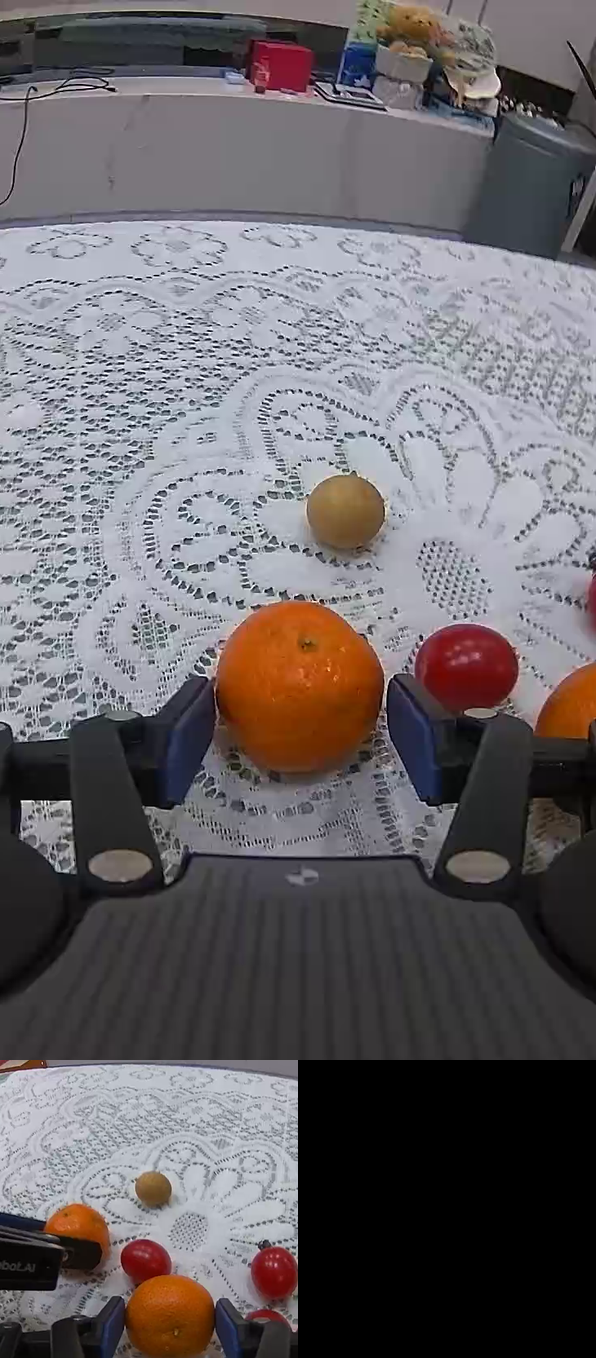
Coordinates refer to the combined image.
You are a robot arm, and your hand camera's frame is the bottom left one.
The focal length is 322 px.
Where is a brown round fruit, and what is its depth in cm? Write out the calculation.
Position in the image: (153, 1189)
Edges: (134, 1189), (172, 1189)
Apparent span = 172 - 134 = 38 px
True span ≈ 2.9 cm
Depth = focal length × true span / apparent span = 322 × 2.9 / 38 = 24.6 cm
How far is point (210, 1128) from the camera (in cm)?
31.9
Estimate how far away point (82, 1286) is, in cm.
21.3
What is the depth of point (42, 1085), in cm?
46.4
